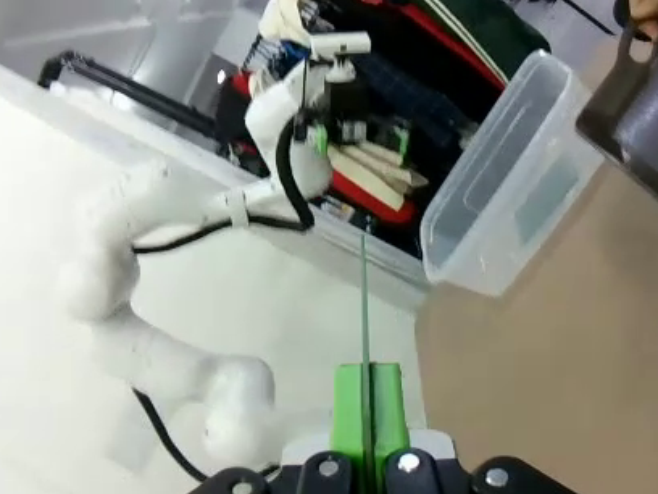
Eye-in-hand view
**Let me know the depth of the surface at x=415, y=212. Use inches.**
The estimated depth of the surface at x=415, y=212 from the camera is 84.3 in.

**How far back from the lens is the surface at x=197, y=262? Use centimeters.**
From the lens, the surface at x=197, y=262 is about 198.2 cm away.

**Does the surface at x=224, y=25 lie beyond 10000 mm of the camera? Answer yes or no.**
no

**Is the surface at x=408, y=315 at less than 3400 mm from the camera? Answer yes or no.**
yes

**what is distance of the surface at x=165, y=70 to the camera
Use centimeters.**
Relative to the camera, the surface at x=165, y=70 sits at a depth of 507.2 cm.

